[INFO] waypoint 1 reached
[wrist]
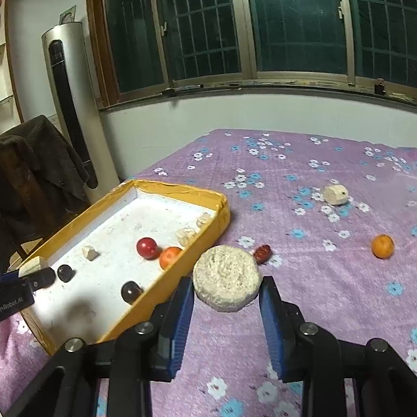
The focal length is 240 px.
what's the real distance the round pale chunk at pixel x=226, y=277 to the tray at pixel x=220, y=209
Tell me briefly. Looks like 8.3 inches.
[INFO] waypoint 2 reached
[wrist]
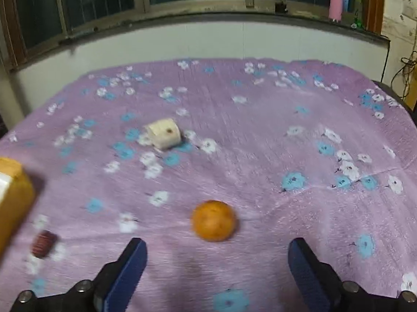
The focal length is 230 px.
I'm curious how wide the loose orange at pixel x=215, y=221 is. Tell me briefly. Close to 1.4 inches.
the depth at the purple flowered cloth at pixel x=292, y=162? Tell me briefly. 8.4 inches or so.
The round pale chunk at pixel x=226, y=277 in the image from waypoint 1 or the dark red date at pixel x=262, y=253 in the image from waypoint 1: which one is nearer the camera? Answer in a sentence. It looks like the round pale chunk is nearer.
